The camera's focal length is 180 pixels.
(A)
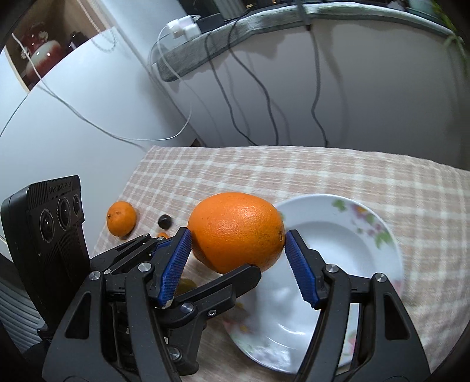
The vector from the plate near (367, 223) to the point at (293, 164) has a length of 13.9 cm.
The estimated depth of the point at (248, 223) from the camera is 10.7 cm.
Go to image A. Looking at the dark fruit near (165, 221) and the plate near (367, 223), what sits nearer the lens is the plate.
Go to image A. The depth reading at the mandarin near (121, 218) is 28.9 cm.
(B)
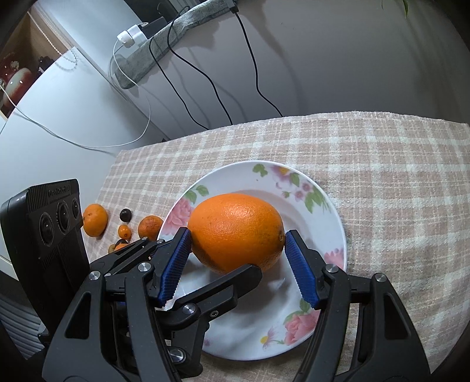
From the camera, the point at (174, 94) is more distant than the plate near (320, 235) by 32.7 cm.
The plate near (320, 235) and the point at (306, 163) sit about 8.6 cm from each other.
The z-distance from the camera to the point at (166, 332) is 5.6 cm.
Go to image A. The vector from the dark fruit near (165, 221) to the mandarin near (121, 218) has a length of 10.4 cm.
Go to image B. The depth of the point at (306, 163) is 18.2 cm.
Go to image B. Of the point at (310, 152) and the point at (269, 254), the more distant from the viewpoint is the point at (310, 152).
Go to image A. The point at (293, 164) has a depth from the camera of 25.3 cm.
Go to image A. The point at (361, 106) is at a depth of 29.7 cm.
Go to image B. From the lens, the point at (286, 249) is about 11.1 cm away.
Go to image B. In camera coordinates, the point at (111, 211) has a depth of 32.8 cm.
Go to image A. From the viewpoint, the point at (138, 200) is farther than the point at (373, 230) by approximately 23.0 cm.
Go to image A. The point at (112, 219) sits 28.5 cm from the camera.
